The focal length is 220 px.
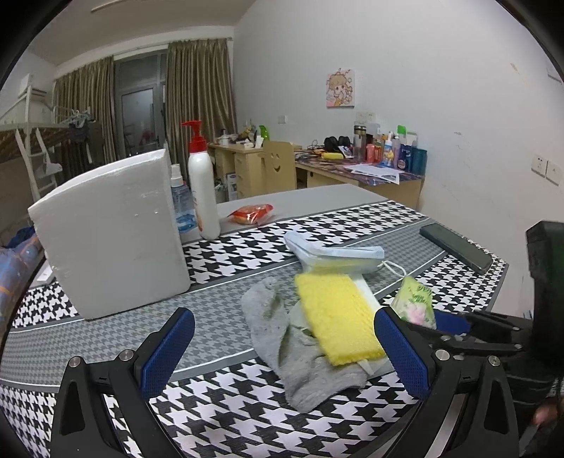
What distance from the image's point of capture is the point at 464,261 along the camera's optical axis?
27.6 centimetres

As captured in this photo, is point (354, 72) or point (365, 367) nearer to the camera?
point (365, 367)

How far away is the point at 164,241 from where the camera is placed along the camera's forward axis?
0.658ft

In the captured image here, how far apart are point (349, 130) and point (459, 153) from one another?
812 millimetres

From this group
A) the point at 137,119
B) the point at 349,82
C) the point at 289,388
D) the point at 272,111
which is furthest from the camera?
the point at 137,119

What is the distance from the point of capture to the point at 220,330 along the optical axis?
19.9 centimetres

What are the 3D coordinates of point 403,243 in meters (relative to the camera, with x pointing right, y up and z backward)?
(0.209, 0.003, -0.339)

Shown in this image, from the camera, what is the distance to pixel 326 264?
232mm

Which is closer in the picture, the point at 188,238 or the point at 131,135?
the point at 188,238

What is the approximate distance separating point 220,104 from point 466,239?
385.5 centimetres

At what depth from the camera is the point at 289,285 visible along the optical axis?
0.257m

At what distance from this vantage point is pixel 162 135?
2908 millimetres

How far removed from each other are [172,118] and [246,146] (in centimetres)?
203.0

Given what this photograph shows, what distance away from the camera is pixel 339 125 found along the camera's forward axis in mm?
1412

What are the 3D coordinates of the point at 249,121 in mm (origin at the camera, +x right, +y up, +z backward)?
(-491, 1811, -2771)

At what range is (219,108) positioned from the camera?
119.53 inches

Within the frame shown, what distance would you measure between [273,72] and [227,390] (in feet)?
8.834
